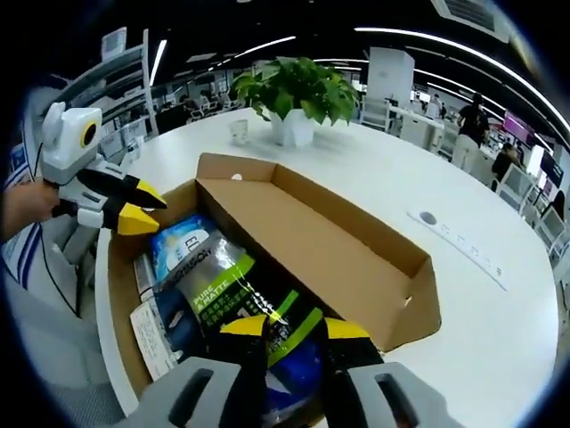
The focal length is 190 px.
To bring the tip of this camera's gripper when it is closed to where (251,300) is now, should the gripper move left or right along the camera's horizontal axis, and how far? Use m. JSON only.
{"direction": "left", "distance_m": 0.044}

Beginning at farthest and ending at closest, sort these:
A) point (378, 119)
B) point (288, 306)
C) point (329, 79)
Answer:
point (378, 119)
point (329, 79)
point (288, 306)

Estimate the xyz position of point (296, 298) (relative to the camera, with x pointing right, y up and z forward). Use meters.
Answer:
(0.002, -0.050, 0.130)

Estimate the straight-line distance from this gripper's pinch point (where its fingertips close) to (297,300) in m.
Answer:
0.009

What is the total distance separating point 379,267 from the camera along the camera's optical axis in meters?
0.199

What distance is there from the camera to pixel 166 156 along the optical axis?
60.6cm

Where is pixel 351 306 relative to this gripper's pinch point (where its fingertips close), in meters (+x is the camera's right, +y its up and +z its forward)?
(0.030, 0.001, -0.007)

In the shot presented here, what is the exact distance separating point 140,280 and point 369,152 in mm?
668

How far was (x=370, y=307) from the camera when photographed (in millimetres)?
127

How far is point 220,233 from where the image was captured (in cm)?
20.6

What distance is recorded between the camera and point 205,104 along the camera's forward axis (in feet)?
12.879

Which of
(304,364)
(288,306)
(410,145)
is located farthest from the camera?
(410,145)

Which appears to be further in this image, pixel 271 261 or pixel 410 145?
pixel 410 145

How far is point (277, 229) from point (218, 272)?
0.234 ft

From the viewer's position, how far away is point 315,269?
0.488 feet

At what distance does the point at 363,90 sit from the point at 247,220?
230.97 inches

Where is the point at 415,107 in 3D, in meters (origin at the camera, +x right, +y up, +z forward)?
(3.156, 3.151, 3.345)

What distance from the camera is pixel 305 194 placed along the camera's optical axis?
11.84 inches

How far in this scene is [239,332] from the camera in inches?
3.27

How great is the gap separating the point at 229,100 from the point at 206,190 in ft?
18.192

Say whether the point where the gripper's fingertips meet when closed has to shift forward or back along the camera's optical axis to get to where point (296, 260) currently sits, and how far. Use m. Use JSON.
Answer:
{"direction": "forward", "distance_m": 0.022}

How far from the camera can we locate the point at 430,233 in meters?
0.283

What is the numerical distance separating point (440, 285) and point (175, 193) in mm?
402

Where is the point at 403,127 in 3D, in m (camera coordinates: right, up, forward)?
(1.677, 1.552, 2.194)

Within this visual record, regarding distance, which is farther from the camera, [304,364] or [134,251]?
[134,251]

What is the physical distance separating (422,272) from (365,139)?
0.656 meters
